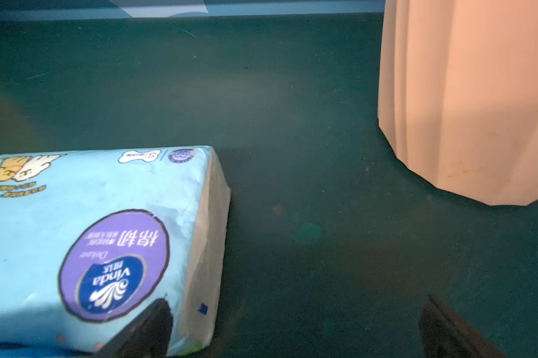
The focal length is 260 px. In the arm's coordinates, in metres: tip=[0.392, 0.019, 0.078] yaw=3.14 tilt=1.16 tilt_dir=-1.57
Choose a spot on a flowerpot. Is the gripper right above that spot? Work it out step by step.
Flowerpot: pixel (510, 71)
Spot straight below the gripper: (290, 351)
Offset right in the image ~ 0.096 m
Offset up in the image ~ 0.081 m
Image right, in the arm's axes = (cos(yaw), sin(yaw)) = (cos(3.14), sin(3.14)) = (-1.000, 0.002)
Image up, in the arm's axes = (-sin(yaw), cos(yaw)) = (-0.002, -1.000)
Move = offset right * image right + offset up * image up = 0.096 * (-1.000, 0.002) + 0.081 * (-0.002, -1.000) = (-0.096, -0.081) m
New position = tip + move = (0.392, 0.019) + (-0.096, -0.081) = (0.296, -0.062) m
Distance to move = sqrt((-0.096)**2 + (-0.081)**2) = 0.126 m
Lined up (within 0.02 m)? 0.126 >= 0.02, so no
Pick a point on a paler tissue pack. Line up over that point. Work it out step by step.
Paler tissue pack: pixel (60, 238)
Spot straight below the gripper: (290, 351)
Offset right in the image ~ -0.112 m
Offset up in the image ~ 0.035 m
Image right, in the arm's axes = (cos(yaw), sin(yaw)) = (cos(3.14), sin(3.14)) = (-1.000, 0.002)
Image up, in the arm's axes = (-sin(yaw), cos(yaw)) = (-0.002, -1.000)
Move = offset right * image right + offset up * image up = -0.112 * (-1.000, 0.002) + 0.035 * (-0.002, -1.000) = (0.112, -0.035) m
New position = tip + move = (0.392, 0.019) + (0.112, -0.035) = (0.504, -0.016) m
Distance to move = sqrt(0.112**2 + (-0.035)**2) = 0.117 m
Already lined up (within 0.02 m)? 0.117 >= 0.02, so no
